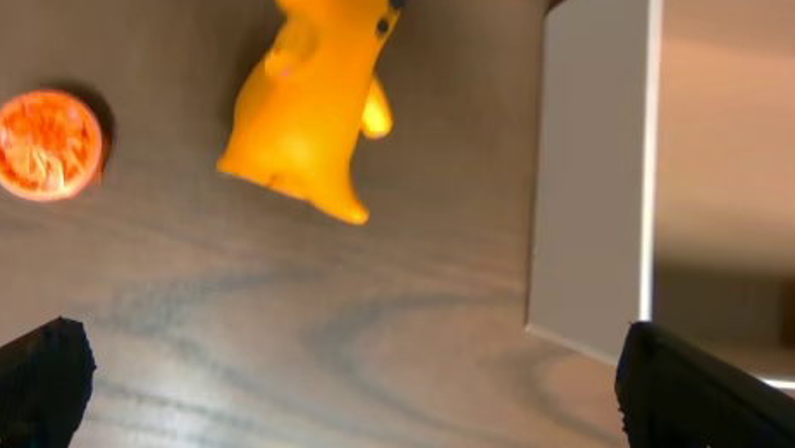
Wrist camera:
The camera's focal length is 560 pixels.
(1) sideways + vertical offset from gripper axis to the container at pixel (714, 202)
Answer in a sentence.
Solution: Aligning the claw with the container at pixel (714, 202) in gripper coordinates takes 226 millimetres right and 106 millimetres down.
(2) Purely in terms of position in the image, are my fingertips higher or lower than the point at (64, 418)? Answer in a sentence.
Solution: In the image, the fingertips appear higher than the point at (64, 418).
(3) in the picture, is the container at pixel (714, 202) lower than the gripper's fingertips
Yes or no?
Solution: No.
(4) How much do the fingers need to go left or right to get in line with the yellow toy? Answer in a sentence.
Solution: The left-right offset of the yellow toy with respect to the end effector is 15 millimetres left.
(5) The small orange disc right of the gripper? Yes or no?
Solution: no
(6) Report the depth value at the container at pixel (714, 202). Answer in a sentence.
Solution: Along the camera's viewing axis, the container at pixel (714, 202) is 341 millimetres out.
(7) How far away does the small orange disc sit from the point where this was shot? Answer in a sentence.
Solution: The camera is separated from the small orange disc by 265 millimetres.
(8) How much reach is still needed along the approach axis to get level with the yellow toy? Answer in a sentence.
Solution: The gripper's remaining advance to be level with the yellow toy is 160 millimetres.
